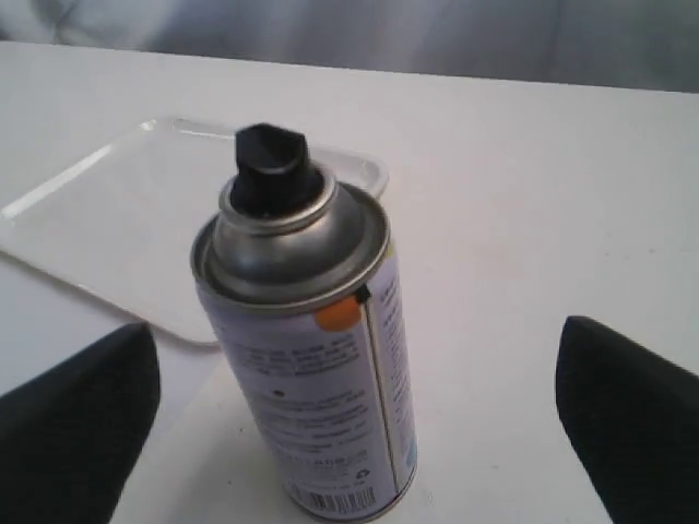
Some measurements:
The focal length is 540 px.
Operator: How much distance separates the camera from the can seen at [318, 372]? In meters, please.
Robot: 0.150m
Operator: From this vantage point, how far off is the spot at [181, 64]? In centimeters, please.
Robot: 62.0cm
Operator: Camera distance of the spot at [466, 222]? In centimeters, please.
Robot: 36.5cm
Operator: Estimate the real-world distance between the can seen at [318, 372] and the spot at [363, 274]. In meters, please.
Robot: 0.033m
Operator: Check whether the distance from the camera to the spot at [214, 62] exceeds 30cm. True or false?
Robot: true
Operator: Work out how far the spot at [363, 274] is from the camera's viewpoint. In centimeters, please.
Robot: 13.9cm
